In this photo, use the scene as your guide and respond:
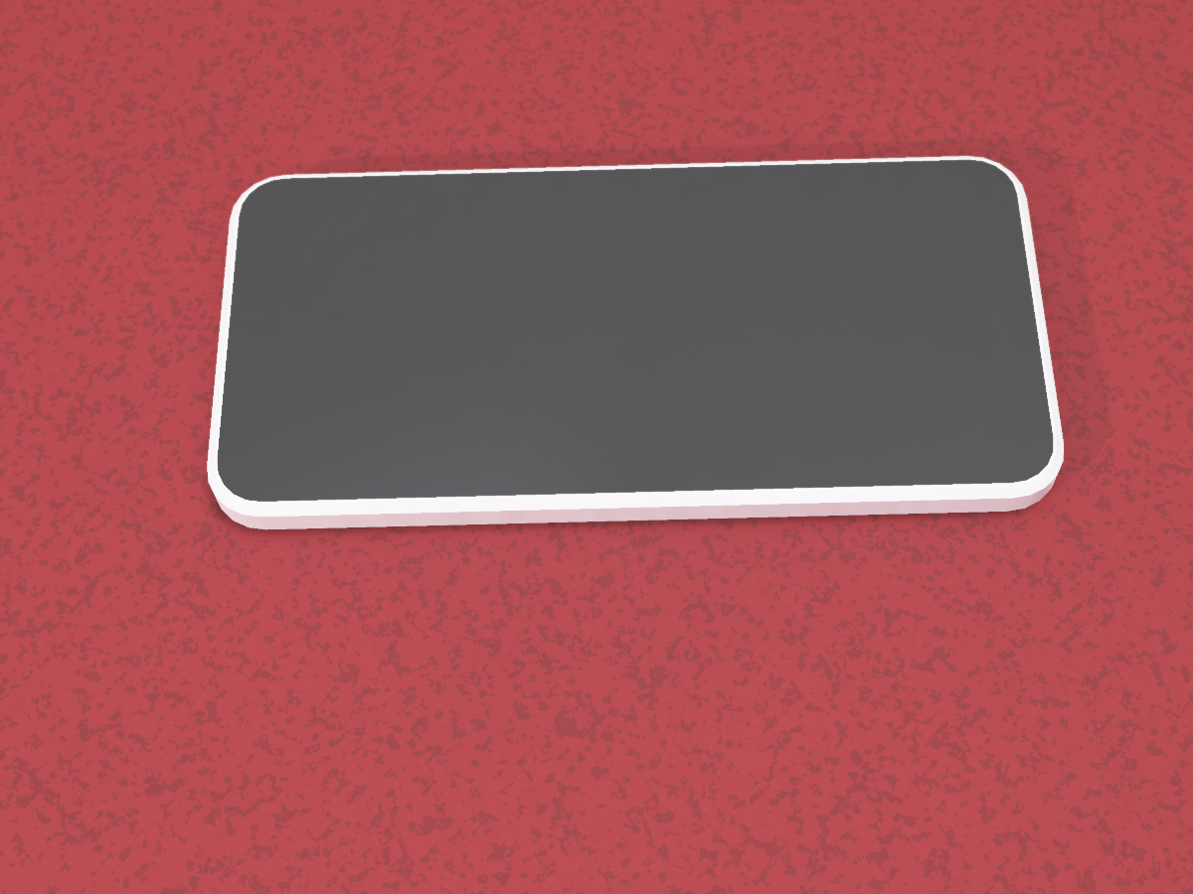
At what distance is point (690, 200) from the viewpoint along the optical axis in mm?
327

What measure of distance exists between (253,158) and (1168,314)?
16.9 cm

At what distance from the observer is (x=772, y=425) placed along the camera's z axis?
306 mm

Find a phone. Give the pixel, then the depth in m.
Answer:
(632, 345), 0.314 m

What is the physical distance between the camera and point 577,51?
0.354 meters

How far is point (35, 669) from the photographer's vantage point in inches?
11.73

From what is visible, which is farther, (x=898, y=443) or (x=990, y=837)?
(x=898, y=443)

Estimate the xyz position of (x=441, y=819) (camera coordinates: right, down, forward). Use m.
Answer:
(-0.024, 0.058, 0.285)

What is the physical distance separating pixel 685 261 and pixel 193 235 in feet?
0.297

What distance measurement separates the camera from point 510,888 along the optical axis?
0.279 meters

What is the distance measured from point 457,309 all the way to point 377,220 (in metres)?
0.024

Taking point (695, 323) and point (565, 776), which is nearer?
point (565, 776)

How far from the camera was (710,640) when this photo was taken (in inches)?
11.70

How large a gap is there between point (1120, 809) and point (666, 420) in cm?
9.4

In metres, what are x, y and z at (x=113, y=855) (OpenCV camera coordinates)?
(-0.074, 0.063, 0.283)

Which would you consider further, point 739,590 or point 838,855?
point 739,590

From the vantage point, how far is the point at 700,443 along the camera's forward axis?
305mm

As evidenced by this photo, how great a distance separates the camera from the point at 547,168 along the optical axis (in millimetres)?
332
